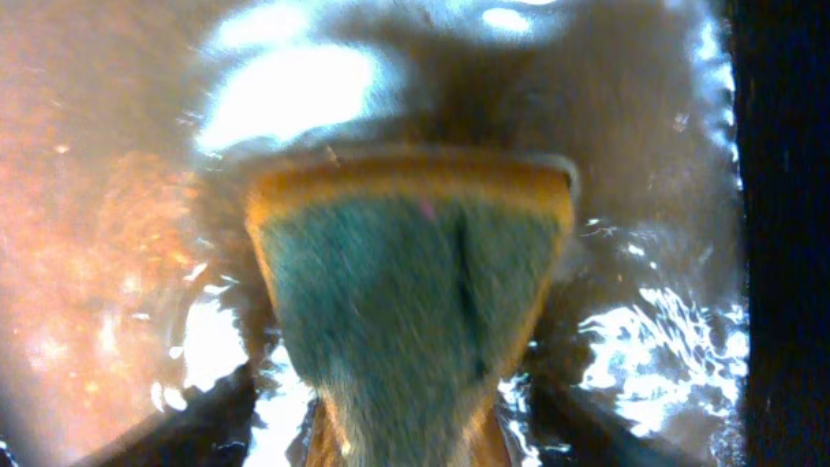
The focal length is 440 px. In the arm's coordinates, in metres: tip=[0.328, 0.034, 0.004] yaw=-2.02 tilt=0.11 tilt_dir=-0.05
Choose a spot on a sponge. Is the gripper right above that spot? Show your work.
Sponge: at (408, 296)
Where the gripper would land: (389, 382)
Gap right in the picture: about 0.004 m
Gap up in the picture: about 0.028 m
Picture right, in the arm's axes = (cos(yaw), sin(yaw)) = (cos(-2.02), sin(-2.02)) = (-0.434, -0.901)
Picture up, in the arm's axes = (-sin(yaw), cos(yaw)) = (0.901, -0.434)
Move = gap right * picture right + gap up * picture up = 0.004 * (-0.434, -0.901) + 0.028 * (0.901, -0.434) = (0.023, -0.016) m
New position = tip + move = (0.328, 0.034) + (0.023, -0.016) = (0.351, 0.018) m
Length of the move = sqrt(0.023^2 + (-0.016)^2) = 0.028 m
Lined up (within 0.02 m)? 0.028 >= 0.02, so no
